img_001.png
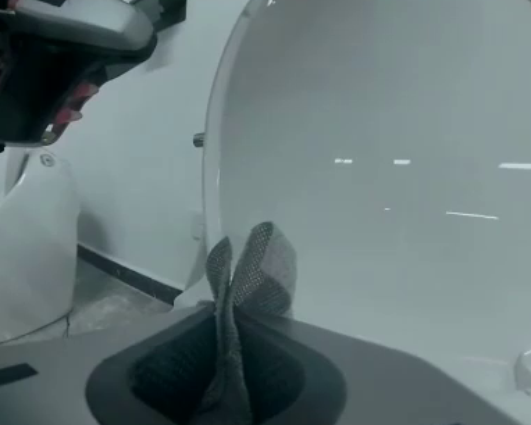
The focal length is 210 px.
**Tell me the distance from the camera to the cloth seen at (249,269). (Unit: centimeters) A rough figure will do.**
11 cm

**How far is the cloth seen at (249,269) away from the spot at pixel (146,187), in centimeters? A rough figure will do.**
72 cm

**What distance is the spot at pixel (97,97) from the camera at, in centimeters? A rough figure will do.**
67 cm

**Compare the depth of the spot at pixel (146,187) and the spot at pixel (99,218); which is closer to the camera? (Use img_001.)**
the spot at pixel (146,187)

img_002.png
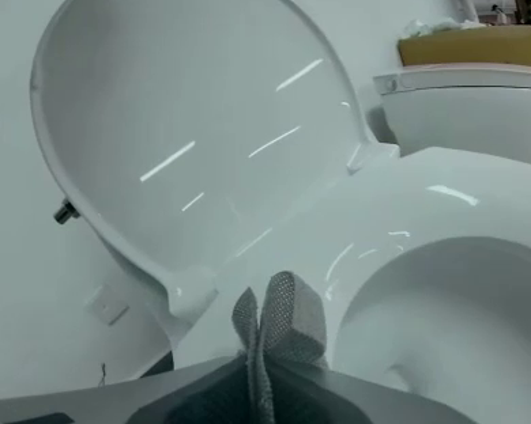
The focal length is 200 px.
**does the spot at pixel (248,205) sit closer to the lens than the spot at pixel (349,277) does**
no

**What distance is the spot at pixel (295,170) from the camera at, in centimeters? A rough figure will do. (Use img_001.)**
17 cm

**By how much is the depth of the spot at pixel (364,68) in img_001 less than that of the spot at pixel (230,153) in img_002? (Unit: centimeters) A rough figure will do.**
7 cm

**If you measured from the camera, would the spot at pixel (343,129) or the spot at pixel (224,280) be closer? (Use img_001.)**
the spot at pixel (224,280)

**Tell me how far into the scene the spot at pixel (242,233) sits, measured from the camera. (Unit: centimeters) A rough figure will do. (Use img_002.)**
22 cm

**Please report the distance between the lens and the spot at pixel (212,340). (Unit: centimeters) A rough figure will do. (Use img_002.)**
12 cm

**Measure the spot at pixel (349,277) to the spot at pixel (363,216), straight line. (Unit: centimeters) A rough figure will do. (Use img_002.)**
6 cm

